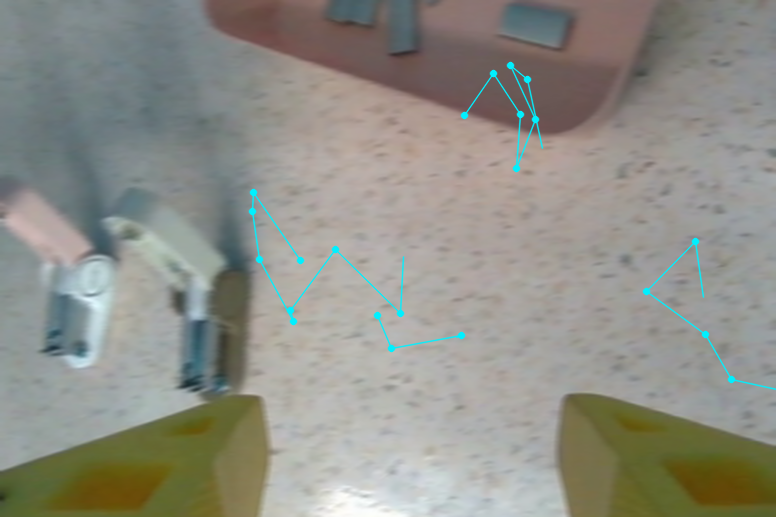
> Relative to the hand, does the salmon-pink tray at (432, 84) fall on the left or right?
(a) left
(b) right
b
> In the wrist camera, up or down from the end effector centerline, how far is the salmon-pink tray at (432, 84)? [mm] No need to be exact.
2 mm up
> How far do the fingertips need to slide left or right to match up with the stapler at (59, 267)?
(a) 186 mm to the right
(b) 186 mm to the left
b
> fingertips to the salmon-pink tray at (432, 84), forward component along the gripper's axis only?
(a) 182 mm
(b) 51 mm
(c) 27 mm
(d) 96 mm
a
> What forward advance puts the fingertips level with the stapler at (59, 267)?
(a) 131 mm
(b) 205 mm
b
